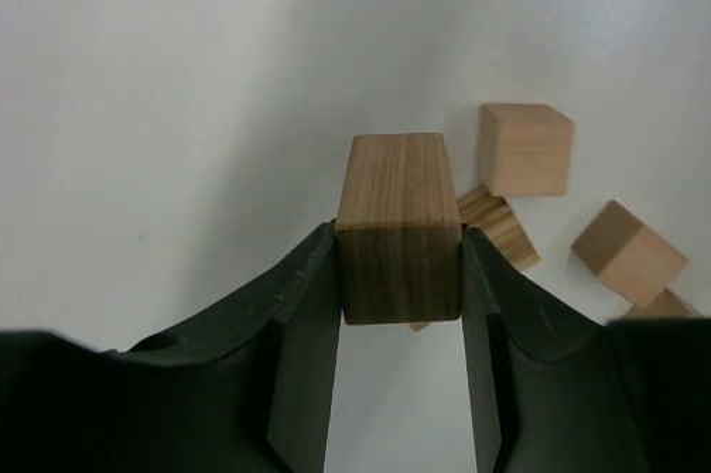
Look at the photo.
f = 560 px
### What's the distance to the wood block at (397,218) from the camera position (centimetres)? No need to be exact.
13 cm

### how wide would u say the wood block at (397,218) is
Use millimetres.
29 mm

